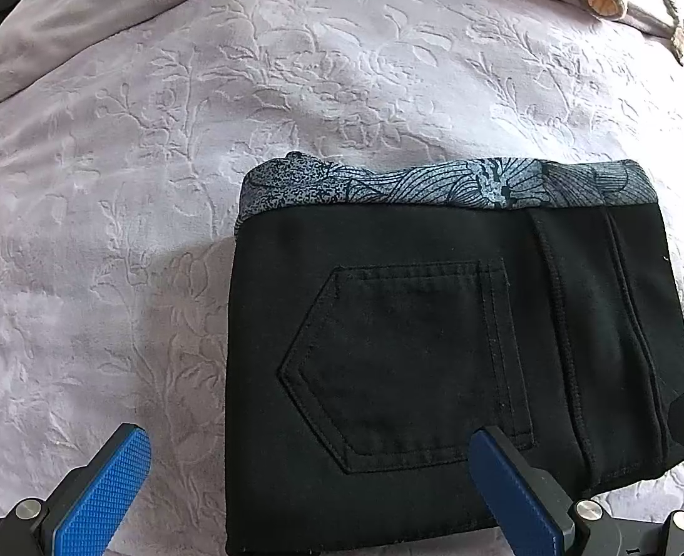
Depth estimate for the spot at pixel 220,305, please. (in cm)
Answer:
14.3 centimeters.
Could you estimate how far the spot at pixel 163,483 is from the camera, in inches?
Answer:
4.6 inches.
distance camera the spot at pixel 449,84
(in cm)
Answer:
17.8 centimeters.
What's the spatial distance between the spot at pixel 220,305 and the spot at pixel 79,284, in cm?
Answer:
7.0 centimeters.
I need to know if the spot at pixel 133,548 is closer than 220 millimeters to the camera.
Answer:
Yes.
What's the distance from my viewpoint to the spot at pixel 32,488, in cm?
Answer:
11.0 centimeters.
